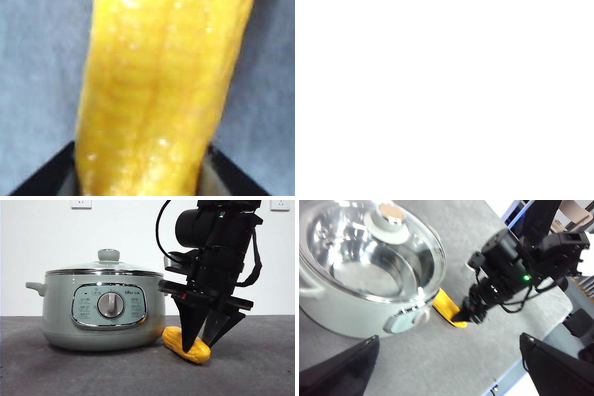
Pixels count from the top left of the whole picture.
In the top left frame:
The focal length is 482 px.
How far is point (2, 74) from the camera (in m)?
0.151
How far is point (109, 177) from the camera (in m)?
0.109
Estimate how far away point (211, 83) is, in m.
0.106
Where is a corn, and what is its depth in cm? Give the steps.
Position in the image: (169, 51)
Endpoints: (90, 34), (238, 50)
Size in the image = sqrt((238 - 90)^2 + (50 - 34)^2) = 149 px
Real size ≈ 3.4 cm
Distance = focal length * real size / size in the image = 482 * 3.4 / 149 = 11.0 cm
